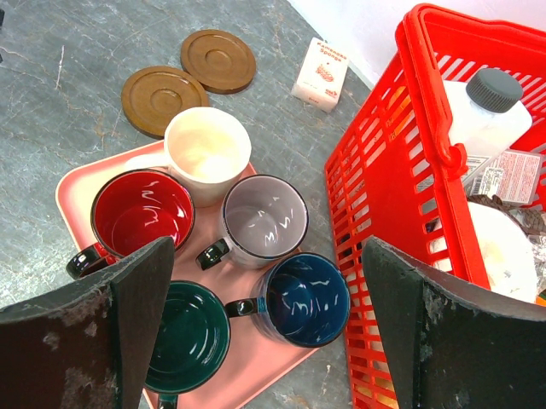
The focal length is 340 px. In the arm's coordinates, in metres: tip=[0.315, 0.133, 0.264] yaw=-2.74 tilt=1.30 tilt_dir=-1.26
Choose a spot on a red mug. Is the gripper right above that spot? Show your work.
Red mug: at (142, 204)
Going straight down, the gripper lands at: (210, 295)
Offset right in the image ≈ -0.070 m
Offset up in the image ≈ 0.098 m
Image right, in the arm's axes = (cos(yaw), sin(yaw)) = (cos(-2.74), sin(-2.74)) = (-0.920, -0.391)
Image up, in the arm's axes = (-sin(yaw), cos(yaw)) = (0.391, -0.920)
Move = offset right * image right + offset up * image up = -0.070 * (-0.920, -0.391) + 0.098 * (0.391, -0.920) = (0.103, -0.063) m
Target = tip + move = (0.315, 0.133) + (0.103, -0.063) = (0.418, 0.070) m
Distance to move = sqrt(0.103^2 + (-0.063)^2) = 0.121 m
Lined up (within 0.02 m)? 0.121 >= 0.02, so no
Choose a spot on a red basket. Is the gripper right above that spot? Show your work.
Red basket: at (397, 134)
Going straight down, the gripper lands at: (210, 295)
Offset right in the image ≈ 0.147 m
Offset up in the image ≈ 0.134 m
Image right, in the arm's axes = (cos(yaw), sin(yaw)) = (cos(-2.74), sin(-2.74)) = (-0.920, -0.391)
Image up, in the arm's axes = (-sin(yaw), cos(yaw)) = (0.391, -0.920)
Move = offset right * image right + offset up * image up = 0.147 * (-0.920, -0.391) + 0.134 * (0.391, -0.920) = (-0.083, -0.181) m
Target = tip + move = (0.315, 0.133) + (-0.083, -0.181) = (0.232, -0.048) m
Distance to move = sqrt((-0.083)^2 + (-0.181)^2) = 0.199 m
Lined up (within 0.02 m)? 0.199 >= 0.02, so no
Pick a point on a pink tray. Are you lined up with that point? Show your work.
Pink tray: at (257, 361)
Going straight down, the gripper lands at: (210, 295)
Offset right in the image ≈ 0.067 m
Offset up in the image ≈ -0.058 m
Image right, in the arm's axes = (cos(yaw), sin(yaw)) = (cos(-2.74), sin(-2.74)) = (-0.920, -0.391)
Image up, in the arm's axes = (-sin(yaw), cos(yaw)) = (0.391, -0.920)
Move = offset right * image right + offset up * image up = 0.067 * (-0.920, -0.391) + (-0.058) * (0.391, -0.920) = (-0.084, 0.027) m
Target = tip + move = (0.315, 0.133) + (-0.084, 0.027) = (0.231, 0.160) m
Distance to move = sqrt((-0.084)^2 + 0.027^2) = 0.088 m
Lined up (within 0.02 m)? 0.088 >= 0.02, so no
